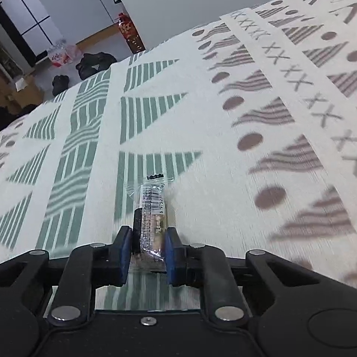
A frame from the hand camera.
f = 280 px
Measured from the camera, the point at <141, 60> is 347 millimetres away.
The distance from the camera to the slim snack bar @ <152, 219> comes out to 136 millimetres.
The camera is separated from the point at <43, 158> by 296 millimetres.
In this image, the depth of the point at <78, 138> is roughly 286 millimetres.
